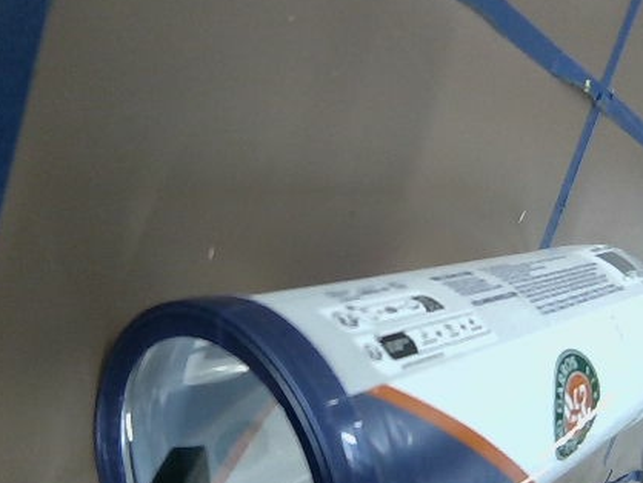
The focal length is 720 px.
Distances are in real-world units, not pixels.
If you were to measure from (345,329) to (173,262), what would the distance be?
0.048 meters

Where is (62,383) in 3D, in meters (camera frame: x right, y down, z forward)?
(-0.056, 0.031, 0.159)

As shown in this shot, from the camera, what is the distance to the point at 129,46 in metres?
0.146

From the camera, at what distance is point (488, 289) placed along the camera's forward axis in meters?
0.189

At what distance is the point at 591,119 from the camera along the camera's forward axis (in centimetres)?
31.0

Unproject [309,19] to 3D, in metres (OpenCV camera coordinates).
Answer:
(-0.003, -0.053, 0.177)

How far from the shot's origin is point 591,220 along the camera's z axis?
1.134ft

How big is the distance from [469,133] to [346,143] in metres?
0.062

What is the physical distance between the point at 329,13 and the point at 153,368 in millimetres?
96

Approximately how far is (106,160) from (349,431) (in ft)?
0.241

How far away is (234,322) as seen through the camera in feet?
0.445

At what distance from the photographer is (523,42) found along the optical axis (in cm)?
25.0

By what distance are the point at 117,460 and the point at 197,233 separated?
0.056m

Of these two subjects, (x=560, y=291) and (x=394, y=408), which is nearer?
(x=394, y=408)

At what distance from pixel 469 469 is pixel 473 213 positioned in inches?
5.15

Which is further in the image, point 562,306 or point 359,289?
point 562,306

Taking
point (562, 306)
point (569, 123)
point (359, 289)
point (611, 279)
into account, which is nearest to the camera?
point (359, 289)

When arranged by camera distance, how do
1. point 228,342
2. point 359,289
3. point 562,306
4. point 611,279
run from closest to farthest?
point 228,342, point 359,289, point 562,306, point 611,279

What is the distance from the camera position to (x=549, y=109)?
28.0cm

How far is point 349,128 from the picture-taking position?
200 mm

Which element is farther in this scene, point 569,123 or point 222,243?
point 569,123

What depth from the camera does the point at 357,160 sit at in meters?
0.206

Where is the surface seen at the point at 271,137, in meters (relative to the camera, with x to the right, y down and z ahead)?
(-0.012, -0.025, 0.180)
